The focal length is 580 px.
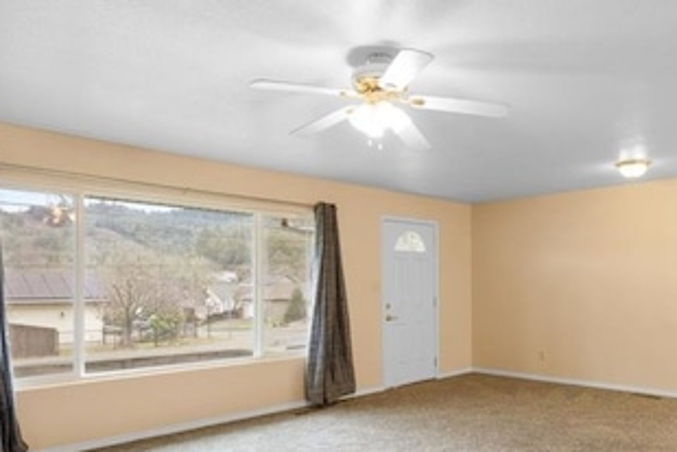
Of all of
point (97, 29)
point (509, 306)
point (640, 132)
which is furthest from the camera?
point (509, 306)

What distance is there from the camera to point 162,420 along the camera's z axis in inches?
195

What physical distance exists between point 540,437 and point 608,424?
0.77m

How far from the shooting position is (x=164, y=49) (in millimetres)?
2978

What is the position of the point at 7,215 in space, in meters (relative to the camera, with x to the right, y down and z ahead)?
(-2.26, -0.05, 4.52)

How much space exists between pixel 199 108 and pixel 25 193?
5.33 feet

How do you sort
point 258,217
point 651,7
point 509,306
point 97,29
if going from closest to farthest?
point 651,7 → point 97,29 → point 258,217 → point 509,306

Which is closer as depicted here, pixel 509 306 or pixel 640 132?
pixel 640 132

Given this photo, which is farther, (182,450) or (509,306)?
(509,306)

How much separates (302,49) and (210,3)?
19.1 inches

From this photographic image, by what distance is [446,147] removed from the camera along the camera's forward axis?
4.63 meters

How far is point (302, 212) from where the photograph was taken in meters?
6.11

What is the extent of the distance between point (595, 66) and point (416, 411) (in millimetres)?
3689

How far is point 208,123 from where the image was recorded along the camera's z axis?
13.9 feet

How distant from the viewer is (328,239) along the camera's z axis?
19.8 feet

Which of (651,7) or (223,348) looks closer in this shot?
(651,7)

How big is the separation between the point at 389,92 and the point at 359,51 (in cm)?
24

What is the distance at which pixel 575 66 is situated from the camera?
2.87 m

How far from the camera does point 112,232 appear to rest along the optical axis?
4.98 metres

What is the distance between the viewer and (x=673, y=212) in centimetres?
569

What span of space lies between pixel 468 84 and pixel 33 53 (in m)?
2.14

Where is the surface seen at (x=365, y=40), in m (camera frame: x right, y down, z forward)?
(0.15, -0.81, 2.67)

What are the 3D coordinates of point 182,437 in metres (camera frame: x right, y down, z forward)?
(-1.21, 1.72, 4.81)
